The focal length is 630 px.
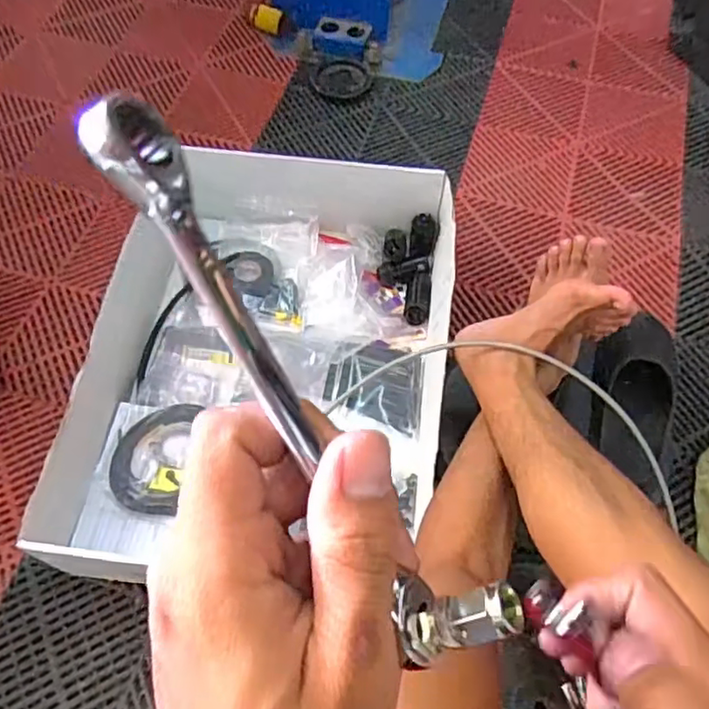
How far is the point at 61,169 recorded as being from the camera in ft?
3.79

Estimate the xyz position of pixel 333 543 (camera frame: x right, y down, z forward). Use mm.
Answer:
(-5, 43, 145)

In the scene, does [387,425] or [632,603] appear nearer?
[632,603]

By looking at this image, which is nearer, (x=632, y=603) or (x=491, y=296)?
(x=632, y=603)

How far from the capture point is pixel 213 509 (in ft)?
0.48

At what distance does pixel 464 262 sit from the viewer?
1064 mm

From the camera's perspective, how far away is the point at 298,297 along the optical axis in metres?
1.01

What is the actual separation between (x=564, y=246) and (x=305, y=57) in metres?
0.79

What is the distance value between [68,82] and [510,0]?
102.3 cm

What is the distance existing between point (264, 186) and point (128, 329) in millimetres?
316

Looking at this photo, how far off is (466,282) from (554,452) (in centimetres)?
47.5

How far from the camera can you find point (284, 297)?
98.0 centimetres

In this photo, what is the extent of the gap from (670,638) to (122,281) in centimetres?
81.2

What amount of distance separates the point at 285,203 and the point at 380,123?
0.34m

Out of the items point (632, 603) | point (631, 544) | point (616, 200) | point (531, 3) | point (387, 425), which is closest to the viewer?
point (632, 603)

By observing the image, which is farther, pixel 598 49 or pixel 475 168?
pixel 598 49

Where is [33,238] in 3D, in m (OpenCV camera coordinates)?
(-0.559, -0.201, 1.098)

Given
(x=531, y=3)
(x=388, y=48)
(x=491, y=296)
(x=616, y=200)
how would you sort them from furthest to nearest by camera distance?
(x=531, y=3) → (x=388, y=48) → (x=616, y=200) → (x=491, y=296)

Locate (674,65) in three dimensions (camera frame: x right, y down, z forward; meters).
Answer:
(0.684, -0.618, 1.341)

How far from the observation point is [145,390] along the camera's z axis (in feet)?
2.97

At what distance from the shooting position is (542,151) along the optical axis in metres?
1.23

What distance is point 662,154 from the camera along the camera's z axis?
48.00 inches

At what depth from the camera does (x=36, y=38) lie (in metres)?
1.33
